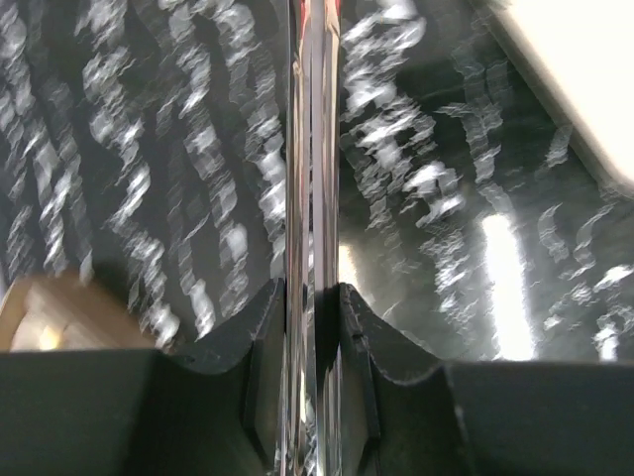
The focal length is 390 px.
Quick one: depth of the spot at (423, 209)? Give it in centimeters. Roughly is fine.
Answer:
About 31 centimetres.
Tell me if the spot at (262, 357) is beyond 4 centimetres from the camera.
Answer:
Yes.
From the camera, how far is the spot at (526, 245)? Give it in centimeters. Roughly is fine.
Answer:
About 29 centimetres.
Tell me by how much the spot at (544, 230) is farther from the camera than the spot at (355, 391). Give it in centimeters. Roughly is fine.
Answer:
About 21 centimetres.
